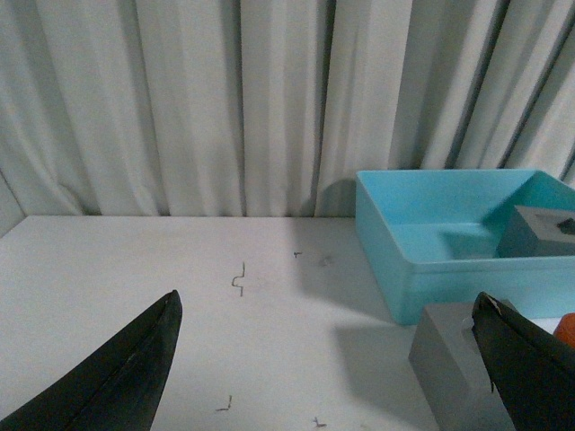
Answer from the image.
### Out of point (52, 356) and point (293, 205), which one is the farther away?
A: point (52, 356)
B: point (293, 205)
B

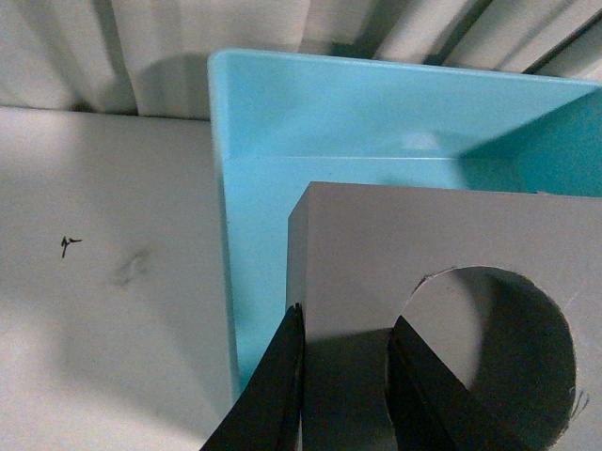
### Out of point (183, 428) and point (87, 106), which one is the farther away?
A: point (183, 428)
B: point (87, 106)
B

